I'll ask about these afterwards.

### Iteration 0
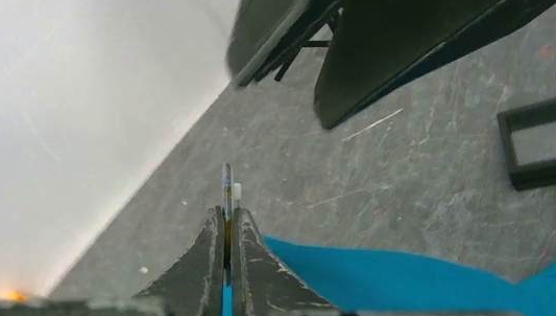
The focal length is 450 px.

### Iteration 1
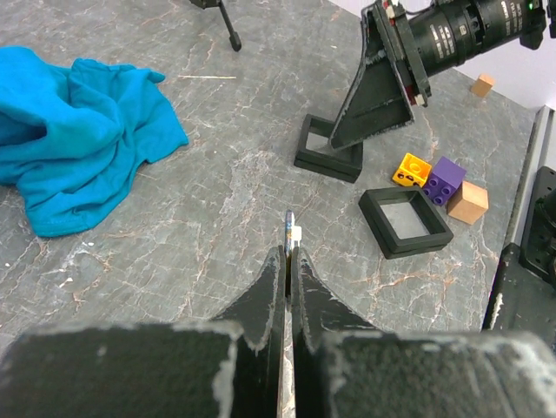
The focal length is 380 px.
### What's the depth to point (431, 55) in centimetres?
32.3

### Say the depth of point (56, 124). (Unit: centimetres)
24.2

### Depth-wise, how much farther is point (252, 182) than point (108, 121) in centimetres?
6.4

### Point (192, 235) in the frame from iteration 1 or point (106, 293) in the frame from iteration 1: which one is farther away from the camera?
point (192, 235) in the frame from iteration 1

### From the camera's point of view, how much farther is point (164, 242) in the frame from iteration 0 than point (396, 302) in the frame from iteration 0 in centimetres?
21.6

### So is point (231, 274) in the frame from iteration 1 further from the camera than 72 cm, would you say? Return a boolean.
false

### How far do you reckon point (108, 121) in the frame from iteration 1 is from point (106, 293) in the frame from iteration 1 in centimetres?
13.4

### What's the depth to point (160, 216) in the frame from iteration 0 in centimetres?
57.9

